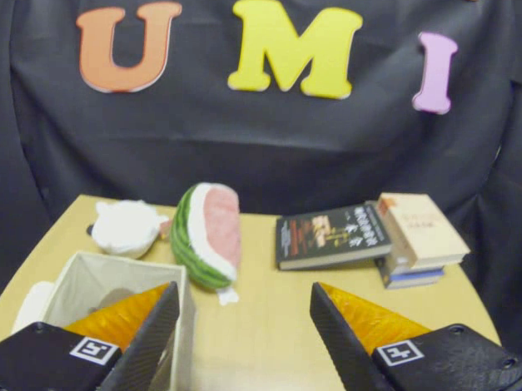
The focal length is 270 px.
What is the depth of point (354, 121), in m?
0.765
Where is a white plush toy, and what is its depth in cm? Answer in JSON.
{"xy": [125, 230], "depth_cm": 52.3}
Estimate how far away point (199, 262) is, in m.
0.465
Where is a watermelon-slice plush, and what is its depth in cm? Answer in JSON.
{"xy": [206, 224], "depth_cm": 52.6}
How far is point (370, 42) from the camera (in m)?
0.657
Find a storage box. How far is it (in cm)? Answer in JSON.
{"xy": [99, 278], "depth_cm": 38.0}
